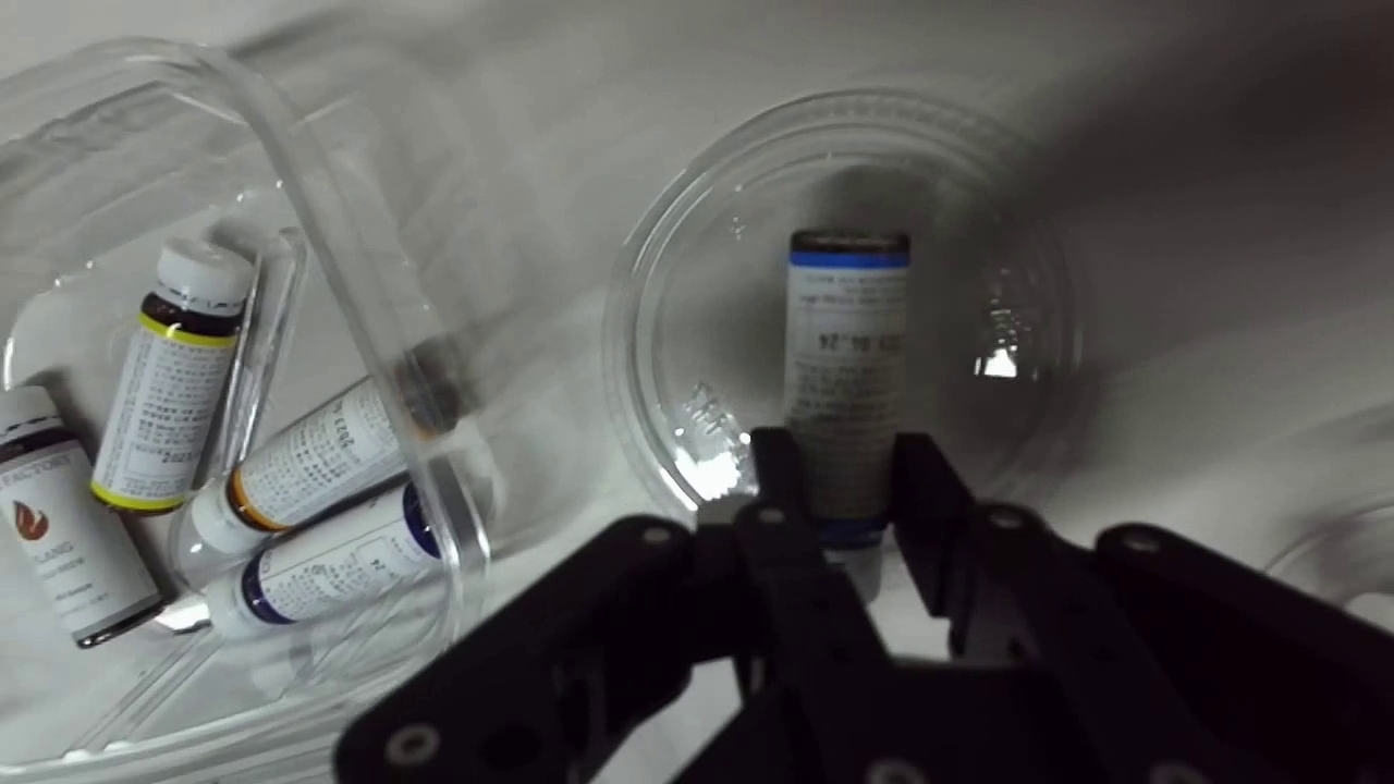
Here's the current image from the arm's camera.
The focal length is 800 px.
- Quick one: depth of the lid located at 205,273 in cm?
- 21.3 centimetres
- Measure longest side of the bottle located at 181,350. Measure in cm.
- 8.0 centimetres
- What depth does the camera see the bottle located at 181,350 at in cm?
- 21.6 centimetres
